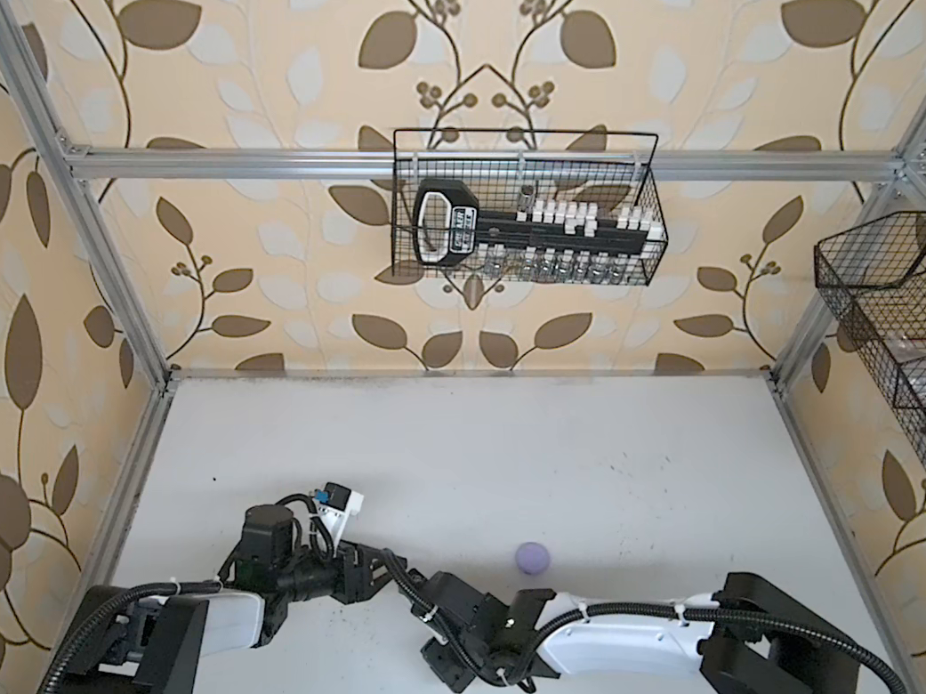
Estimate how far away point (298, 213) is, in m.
1.009
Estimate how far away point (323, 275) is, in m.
1.094
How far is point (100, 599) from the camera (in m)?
0.507
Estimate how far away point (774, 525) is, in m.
1.027
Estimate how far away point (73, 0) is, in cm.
80.0
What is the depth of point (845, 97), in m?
0.875
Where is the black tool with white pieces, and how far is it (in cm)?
(451, 224), 84.7 cm
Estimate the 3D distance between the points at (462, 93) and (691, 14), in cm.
29.2
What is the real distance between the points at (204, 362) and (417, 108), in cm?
62.8
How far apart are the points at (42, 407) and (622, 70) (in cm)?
90.5
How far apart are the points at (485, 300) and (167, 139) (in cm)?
54.4
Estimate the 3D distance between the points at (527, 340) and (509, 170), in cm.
35.2
